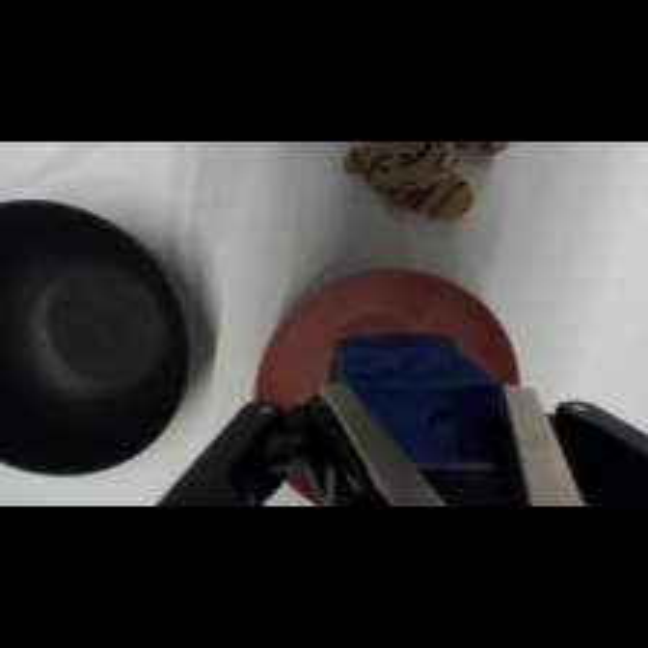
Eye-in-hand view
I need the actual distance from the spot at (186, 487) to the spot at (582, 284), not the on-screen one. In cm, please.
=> approx 31.8 cm
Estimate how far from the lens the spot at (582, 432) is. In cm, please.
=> It's roughly 10.2 cm from the lens.
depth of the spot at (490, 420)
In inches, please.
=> The spot at (490, 420) sits about 4.5 in away.
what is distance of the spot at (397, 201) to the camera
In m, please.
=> 0.264 m or so.
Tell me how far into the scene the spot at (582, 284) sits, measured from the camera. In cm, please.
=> Roughly 27.9 cm from the viewpoint.
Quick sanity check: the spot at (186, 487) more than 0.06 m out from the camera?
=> Yes
